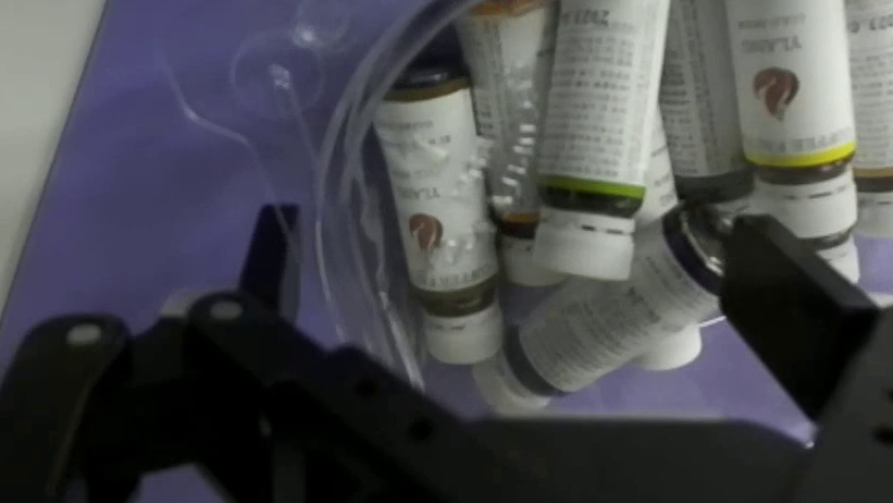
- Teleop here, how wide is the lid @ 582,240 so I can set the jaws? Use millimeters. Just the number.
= 14
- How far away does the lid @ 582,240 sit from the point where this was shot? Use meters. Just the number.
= 0.177
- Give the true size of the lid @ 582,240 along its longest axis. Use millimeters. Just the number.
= 21
